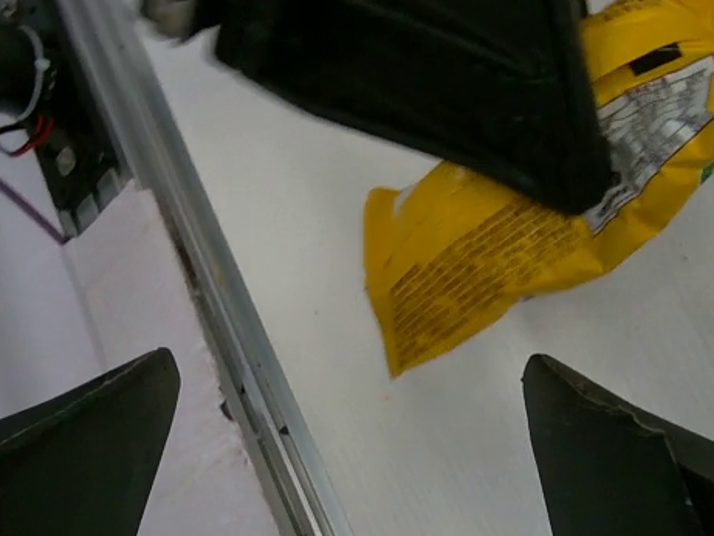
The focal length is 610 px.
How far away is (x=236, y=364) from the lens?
352 mm

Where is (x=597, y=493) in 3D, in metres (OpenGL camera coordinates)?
(0.041, -0.038, -0.100)

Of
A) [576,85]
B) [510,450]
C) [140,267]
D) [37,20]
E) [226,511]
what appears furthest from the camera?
[37,20]

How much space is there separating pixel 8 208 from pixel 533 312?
0.451 metres

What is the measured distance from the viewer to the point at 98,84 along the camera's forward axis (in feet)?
1.405

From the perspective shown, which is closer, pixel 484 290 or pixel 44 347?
pixel 484 290

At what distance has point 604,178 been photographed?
0.127m

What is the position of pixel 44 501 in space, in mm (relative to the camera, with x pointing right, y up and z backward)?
(-47, -35, -89)

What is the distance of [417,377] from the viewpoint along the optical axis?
28.1 centimetres

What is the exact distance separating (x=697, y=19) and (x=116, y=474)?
141 millimetres

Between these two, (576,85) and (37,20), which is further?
(37,20)

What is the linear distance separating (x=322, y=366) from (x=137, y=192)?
18.5 cm

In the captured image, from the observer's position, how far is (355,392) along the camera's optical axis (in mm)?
301

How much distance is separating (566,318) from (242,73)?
17.4cm

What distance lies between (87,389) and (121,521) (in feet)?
0.089

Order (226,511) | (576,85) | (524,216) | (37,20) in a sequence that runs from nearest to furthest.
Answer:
(576,85)
(524,216)
(226,511)
(37,20)

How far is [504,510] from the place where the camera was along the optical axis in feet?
0.834

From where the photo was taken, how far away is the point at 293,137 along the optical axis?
0.327 m

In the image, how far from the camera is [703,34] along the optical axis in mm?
116

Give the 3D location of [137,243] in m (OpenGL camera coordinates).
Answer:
(-0.144, 0.015, -0.403)

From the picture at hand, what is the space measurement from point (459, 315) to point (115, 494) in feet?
0.291

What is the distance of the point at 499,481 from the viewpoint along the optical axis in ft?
0.840

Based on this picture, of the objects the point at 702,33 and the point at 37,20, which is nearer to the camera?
the point at 702,33
